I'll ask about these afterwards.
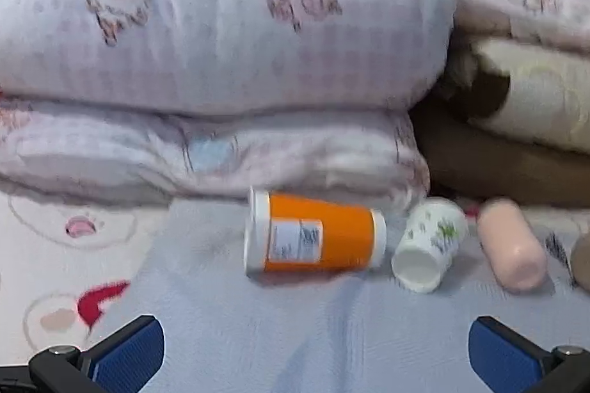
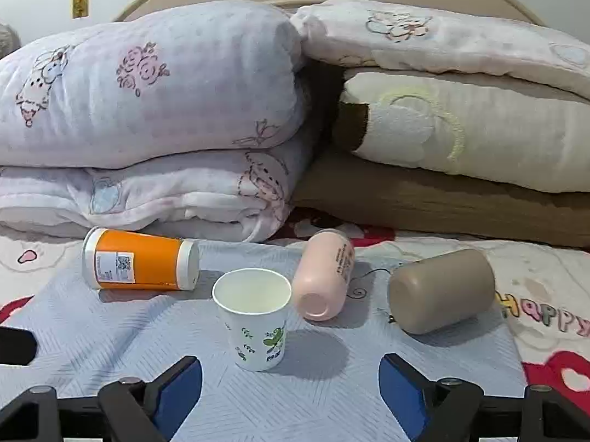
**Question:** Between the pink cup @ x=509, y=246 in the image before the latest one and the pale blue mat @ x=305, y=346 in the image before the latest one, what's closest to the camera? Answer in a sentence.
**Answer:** Weighing the pink cup @ x=509, y=246 in the image before the latest one against the pale blue mat @ x=305, y=346 in the image before the latest one for camera distance, the nearer is the pale blue mat.

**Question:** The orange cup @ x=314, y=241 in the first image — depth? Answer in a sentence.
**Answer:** From the lens, the orange cup @ x=314, y=241 in the first image is about 45.4 cm away.

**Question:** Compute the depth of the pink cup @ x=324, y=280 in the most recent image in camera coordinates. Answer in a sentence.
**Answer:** The camera is separated from the pink cup @ x=324, y=280 in the most recent image by 42.5 cm.

